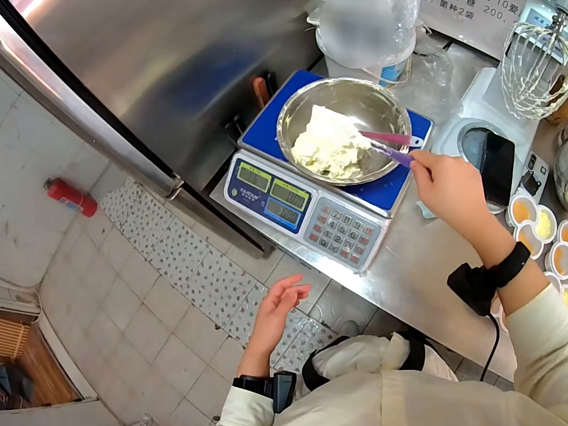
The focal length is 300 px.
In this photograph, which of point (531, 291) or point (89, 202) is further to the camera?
point (89, 202)

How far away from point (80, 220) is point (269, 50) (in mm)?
1733

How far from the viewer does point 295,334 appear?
1245 millimetres

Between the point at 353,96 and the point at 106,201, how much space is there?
5.605ft

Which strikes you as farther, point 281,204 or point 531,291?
point 281,204

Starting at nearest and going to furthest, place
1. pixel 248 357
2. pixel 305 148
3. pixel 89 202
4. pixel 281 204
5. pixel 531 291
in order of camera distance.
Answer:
1. pixel 531 291
2. pixel 248 357
3. pixel 305 148
4. pixel 281 204
5. pixel 89 202

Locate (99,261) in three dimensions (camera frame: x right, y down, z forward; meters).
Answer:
(-1.136, 0.300, 1.540)

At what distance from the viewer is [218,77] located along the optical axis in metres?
0.59

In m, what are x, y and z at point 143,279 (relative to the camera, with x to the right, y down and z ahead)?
(-0.767, 0.358, 1.454)

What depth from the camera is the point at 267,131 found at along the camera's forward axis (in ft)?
1.84

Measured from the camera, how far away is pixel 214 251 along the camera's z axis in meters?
1.44

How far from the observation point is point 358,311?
48.76 inches

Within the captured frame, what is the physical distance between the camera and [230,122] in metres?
0.59

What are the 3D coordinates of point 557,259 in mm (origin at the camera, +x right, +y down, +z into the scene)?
(605, 106, 436)

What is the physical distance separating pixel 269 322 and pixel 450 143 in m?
0.51

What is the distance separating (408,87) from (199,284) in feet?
4.11

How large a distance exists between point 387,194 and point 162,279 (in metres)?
1.33

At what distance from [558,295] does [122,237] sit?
1845 millimetres

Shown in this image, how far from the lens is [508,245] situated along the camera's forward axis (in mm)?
253

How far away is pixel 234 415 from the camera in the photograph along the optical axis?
13.73 inches

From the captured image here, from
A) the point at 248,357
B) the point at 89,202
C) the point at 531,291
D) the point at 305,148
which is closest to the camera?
the point at 531,291

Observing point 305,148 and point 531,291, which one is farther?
point 305,148

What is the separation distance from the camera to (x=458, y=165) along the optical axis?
0.29 metres
